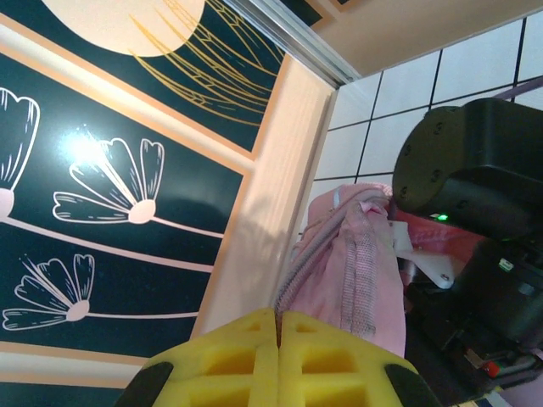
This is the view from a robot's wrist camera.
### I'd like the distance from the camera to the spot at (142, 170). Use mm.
472 mm

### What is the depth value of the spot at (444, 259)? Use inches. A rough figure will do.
10 in

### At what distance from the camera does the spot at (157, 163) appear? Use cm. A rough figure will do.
48 cm

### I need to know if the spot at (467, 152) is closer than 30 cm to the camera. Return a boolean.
true

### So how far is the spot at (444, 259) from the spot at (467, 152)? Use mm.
123 mm

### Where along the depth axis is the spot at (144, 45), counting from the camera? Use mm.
474 mm

